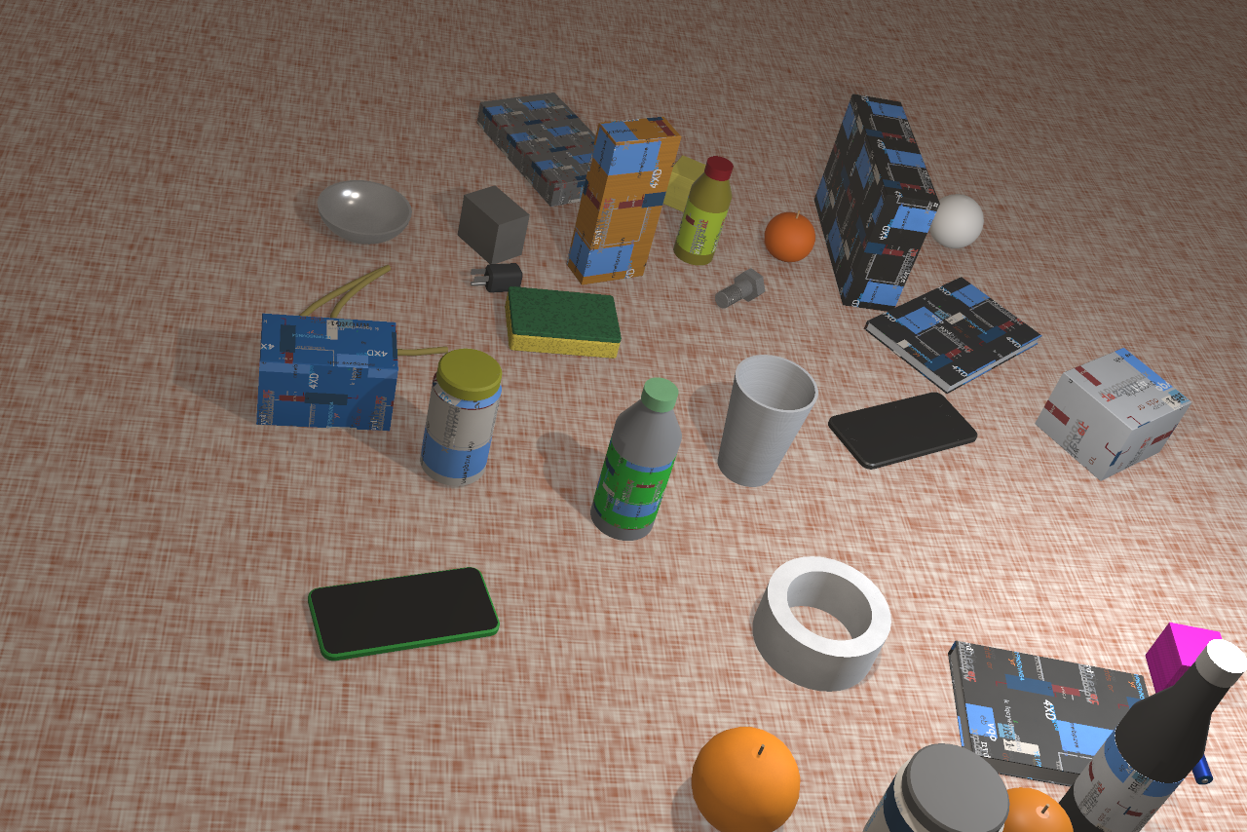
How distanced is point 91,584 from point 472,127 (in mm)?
824

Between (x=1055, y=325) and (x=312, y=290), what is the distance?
0.874 meters

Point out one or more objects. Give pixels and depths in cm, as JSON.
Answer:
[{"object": "jar", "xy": [461, 417], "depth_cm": 121.4}, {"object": "bottle", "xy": [1152, 747], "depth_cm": 103.5}]

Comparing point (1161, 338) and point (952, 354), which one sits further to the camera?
point (1161, 338)

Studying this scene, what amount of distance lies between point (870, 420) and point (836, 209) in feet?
1.100

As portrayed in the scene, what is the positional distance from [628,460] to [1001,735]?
1.276 feet

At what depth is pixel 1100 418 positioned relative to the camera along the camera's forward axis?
1.461 m

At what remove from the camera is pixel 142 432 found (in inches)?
49.03

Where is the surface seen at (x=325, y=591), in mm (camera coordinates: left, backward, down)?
(244, -1148, 144)

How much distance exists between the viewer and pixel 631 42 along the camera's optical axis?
6.520 feet

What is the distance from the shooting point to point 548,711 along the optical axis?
1.118 m

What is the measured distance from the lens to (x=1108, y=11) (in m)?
2.453

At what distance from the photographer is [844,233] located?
5.398 feet

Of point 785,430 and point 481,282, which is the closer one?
point 785,430

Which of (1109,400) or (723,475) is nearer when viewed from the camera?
(723,475)

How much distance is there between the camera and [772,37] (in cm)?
209.4

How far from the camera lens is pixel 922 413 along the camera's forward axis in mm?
1490

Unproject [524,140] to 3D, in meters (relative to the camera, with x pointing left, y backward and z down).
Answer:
(0.118, -1.676, -0.329)
